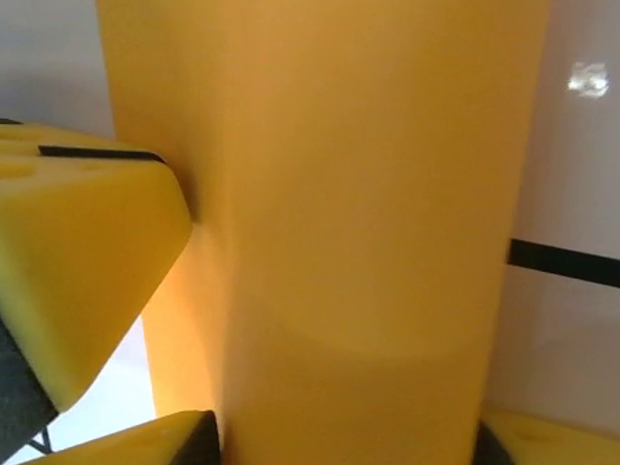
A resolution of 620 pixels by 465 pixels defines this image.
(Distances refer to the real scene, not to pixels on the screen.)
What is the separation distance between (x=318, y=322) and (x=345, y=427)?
1.6 centimetres

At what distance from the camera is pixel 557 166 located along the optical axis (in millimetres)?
71

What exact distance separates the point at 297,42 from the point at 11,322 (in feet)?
0.171

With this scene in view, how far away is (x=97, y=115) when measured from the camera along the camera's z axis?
0.376ft

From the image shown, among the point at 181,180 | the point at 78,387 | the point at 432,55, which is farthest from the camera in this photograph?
the point at 181,180

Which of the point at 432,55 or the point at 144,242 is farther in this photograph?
the point at 144,242

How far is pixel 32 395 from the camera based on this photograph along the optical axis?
0.078 metres

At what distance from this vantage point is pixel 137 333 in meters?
0.132

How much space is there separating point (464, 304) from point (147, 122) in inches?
2.77

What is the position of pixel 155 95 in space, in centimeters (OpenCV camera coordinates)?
(-2.9, -2.6, 10.3)

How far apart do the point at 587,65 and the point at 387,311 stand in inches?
1.54

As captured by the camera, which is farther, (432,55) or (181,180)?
(181,180)

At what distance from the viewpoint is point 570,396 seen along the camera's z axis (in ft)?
0.260

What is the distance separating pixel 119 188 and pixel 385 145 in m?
0.046

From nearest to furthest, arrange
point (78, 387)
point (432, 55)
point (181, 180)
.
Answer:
point (432, 55) < point (78, 387) < point (181, 180)

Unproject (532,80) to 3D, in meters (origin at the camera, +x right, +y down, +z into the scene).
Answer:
(0.026, -0.017, 0.061)

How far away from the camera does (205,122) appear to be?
0.096 m

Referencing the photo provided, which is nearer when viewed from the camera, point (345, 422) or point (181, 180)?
point (345, 422)

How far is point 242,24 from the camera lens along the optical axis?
7.1 cm

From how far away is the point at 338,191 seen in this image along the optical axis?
66 millimetres

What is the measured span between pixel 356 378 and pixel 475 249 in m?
0.023

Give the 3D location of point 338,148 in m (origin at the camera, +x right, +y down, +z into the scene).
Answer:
(0.003, -0.010, 0.064)

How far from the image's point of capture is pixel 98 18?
4.17 inches
